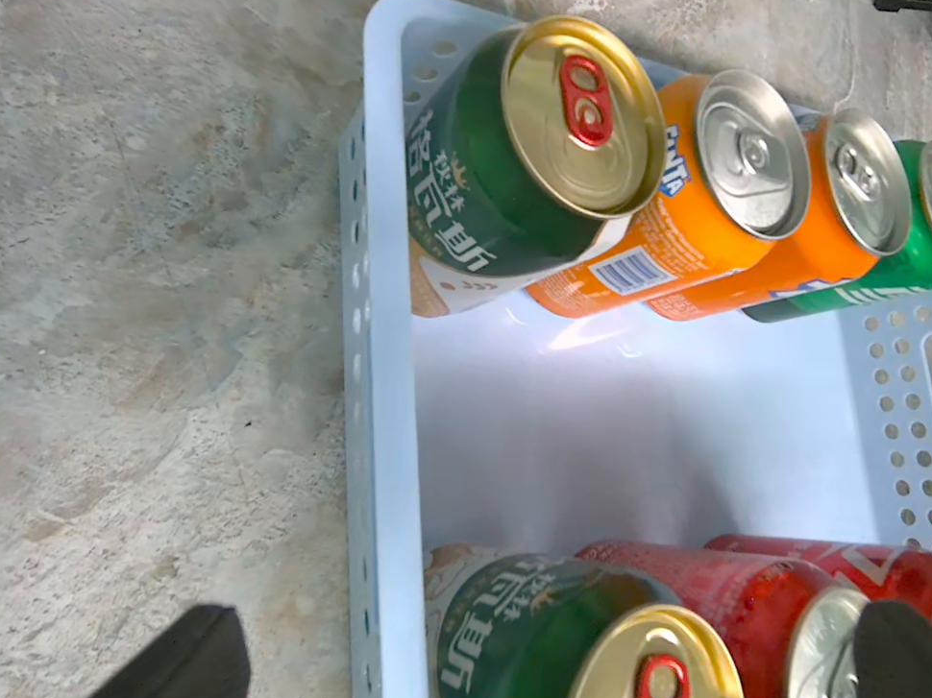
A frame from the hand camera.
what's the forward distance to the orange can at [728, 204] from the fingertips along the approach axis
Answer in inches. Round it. 5 inches
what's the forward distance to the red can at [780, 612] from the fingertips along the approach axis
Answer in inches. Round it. 2 inches
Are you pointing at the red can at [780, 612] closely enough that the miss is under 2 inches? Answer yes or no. no
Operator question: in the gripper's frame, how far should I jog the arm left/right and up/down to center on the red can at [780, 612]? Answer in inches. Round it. right by 3 inches and down by 3 inches
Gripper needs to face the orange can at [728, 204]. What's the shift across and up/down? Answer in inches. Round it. right by 2 inches and up by 1 inch
